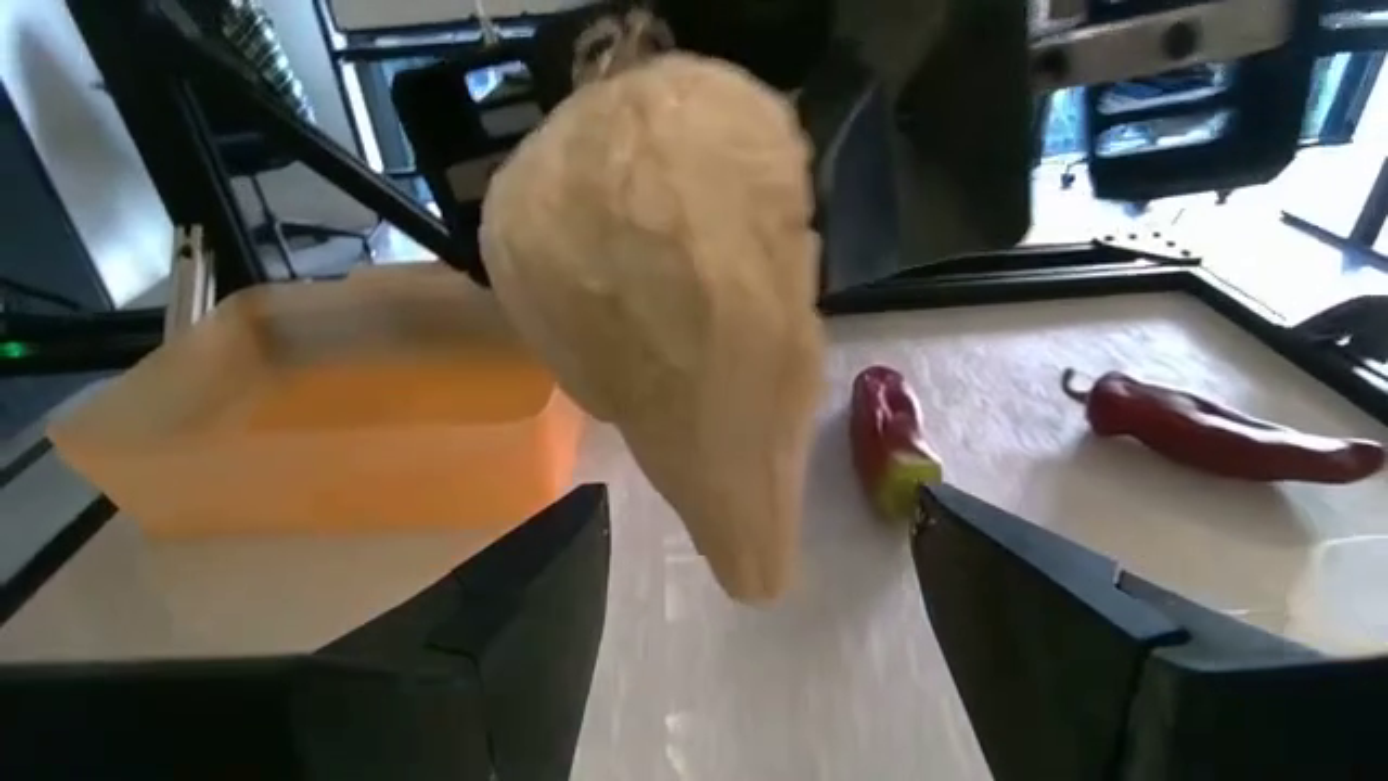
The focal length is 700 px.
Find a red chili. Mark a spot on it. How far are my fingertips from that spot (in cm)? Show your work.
Where the fingertips would meet: pixel (774, 512), depth ~ 10.9 cm
Red chili: pixel (1217, 441), depth ~ 35.7 cm
Ahead = object depth - fingertip depth = 35.7 - 10.9 = 24.8 cm
Right of the fingertips ~ 25.2 cm
Down from the fingertips ~ 0.7 cm
Straight-line distance = sqrt(ahead**2 + right**2 + down**2) = sqrt(24.8**2 + 25.2**2 + 0.7**2) = 35.4 cm
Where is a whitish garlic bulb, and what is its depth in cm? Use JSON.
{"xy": [653, 241], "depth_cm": 7.1}
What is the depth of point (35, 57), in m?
2.183
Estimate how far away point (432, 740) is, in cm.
4.9
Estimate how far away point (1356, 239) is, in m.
2.628
